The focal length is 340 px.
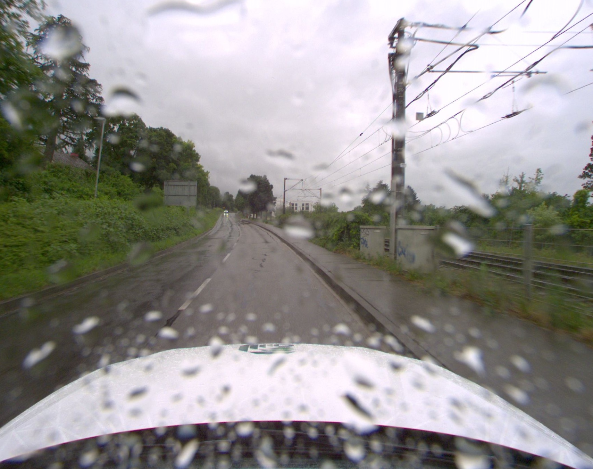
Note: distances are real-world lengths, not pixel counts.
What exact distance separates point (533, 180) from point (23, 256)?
41.1 m

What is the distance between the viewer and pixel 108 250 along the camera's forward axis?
35.6 ft

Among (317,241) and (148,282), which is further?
(317,241)

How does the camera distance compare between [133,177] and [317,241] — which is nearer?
[317,241]

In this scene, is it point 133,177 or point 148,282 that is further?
point 133,177

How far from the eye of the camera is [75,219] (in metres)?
11.0

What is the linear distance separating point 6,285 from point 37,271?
1169mm

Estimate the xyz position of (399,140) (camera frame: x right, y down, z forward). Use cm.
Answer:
(283, -265, 976)

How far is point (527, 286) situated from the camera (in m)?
5.29

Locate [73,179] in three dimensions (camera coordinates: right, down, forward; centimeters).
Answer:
(-1761, -426, 2453)

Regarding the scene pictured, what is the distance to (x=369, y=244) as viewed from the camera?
36.1 ft

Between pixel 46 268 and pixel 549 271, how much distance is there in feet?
31.8

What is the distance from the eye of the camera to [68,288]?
7331mm

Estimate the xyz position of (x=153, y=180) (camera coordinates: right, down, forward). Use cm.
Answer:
(-2230, -824, 4960)

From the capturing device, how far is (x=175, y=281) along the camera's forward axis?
8.12 metres

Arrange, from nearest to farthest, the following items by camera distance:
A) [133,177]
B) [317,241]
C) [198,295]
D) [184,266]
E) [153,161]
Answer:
[198,295] → [184,266] → [317,241] → [133,177] → [153,161]

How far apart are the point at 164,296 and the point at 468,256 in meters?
5.88

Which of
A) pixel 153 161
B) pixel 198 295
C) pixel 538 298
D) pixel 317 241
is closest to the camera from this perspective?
pixel 538 298

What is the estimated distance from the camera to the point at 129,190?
32638 mm

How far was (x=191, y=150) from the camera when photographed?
6979 cm

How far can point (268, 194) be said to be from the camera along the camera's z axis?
75.0 m

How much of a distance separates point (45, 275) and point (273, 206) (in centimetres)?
6906

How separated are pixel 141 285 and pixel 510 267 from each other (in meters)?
7.24
